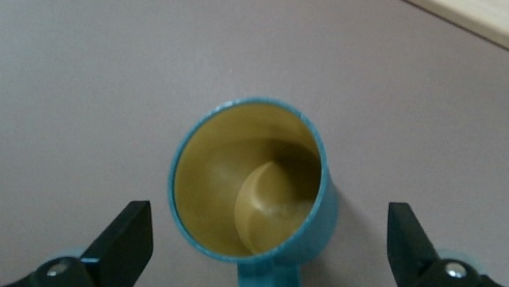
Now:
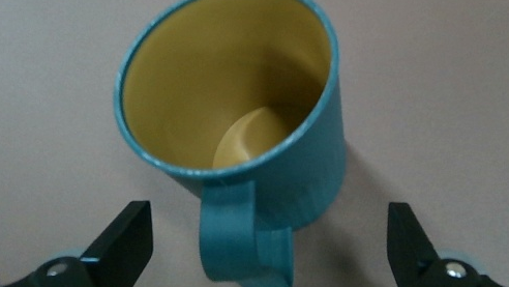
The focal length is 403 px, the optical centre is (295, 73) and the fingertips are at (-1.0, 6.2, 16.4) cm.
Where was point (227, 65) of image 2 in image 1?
[240, 144]
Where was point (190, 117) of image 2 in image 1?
[215, 187]
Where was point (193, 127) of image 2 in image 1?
[218, 193]
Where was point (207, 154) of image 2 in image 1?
[228, 209]
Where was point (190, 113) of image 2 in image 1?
[215, 184]
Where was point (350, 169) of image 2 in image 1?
[341, 212]
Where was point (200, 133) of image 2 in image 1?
[222, 195]
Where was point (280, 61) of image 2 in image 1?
[282, 138]
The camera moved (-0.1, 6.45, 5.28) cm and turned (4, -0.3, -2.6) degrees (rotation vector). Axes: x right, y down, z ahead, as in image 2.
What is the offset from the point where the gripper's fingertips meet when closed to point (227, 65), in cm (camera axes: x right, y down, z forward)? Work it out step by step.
In image 1: (240, 144)
Lens distortion: small
Without the rotation = (240, 144) rotated by (-4, 0.3, 2.6) degrees = (238, 171)
Parallax in y = 171 - 65 = 106 px
Pixels from centre = 171 - 73 = 98 px
Depth = (focal length · move down - pixels from centre · move ahead) / parallax = (403 · 6.45 - 98 · 5.28) / 106 = (2599.35 - 517.44) / 106 = 2081.91 / 106 = 19.6 cm
Right of the camera = (x - centre x) · depth / focal length = (227 - 295) · 19.6 / 403 = -3.3 cm
Down from the camera = (y - centre y) · depth / focal length = (65 - 73) · 19.6 / 403 = -0.4 cm
Offset = (right, down, depth) - fingertips = (-3.3, -0.4, 19.6) - (-1.0, 6.2, 16.4) = (-2.3, -6.6, 3.2) cm
If I closed now, would that point be between the fingertips? no
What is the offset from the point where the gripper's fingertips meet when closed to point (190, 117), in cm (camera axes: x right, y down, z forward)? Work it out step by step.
In image 1: (215, 187)
Lens distortion: small
Without the rotation = (215, 187) rotated by (-4, 0.3, 2.6) degrees = (210, 214)
Parallax in y = 214 - 117 = 97 px
Pixels from centre = 214 - 73 = 141 px
Depth = (focal length · move down - pixels from centre · move ahead) / parallax = (403 · 6.45 - 141 · 5.28) / 97 = (2599.35 - 744.48) / 97 = 1854.87 / 97 = 19.1 cm
Right of the camera = (x - centre x) · depth / focal length = (190 - 295) · 19.1 / 403 = -5.0 cm
Down from the camera = (y - centre y) · depth / focal length = (117 - 73) · 19.1 / 403 = 2.1 cm
Offset = (right, down, depth) - fingertips = (-5.0, 2.1, 19.1) - (-1.0, 6.2, 16.4) = (-4.0, -4.1, 2.7) cm
If I closed now, would that point be between the fingertips? no
